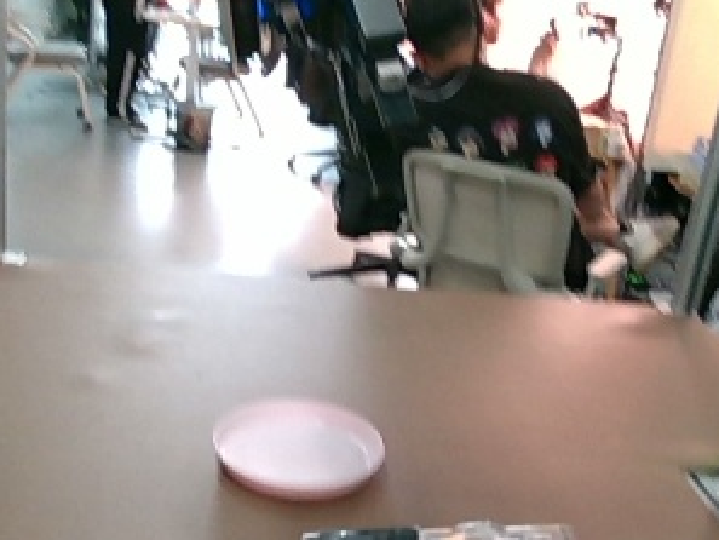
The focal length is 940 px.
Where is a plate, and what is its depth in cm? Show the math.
Location: (289, 446)
Opposite edges: (216, 449), (383, 449)
Span in the image = 383 − 216 = 167 px
True span ≈ 18.2 cm
Depth = focal length × true span ÷ span in the image = 940 × 18.2 ÷ 167 = 102.4 cm
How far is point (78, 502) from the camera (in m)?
0.892
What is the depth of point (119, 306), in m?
1.366
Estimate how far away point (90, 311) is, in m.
1.329
